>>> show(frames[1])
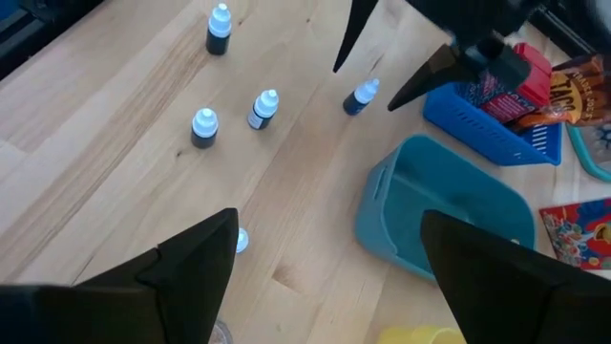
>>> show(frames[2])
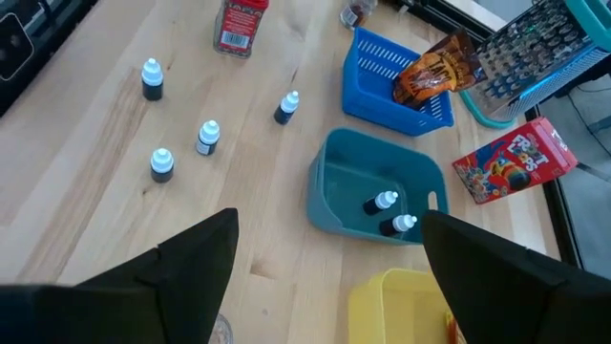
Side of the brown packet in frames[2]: right.
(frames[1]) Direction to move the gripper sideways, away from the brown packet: left.
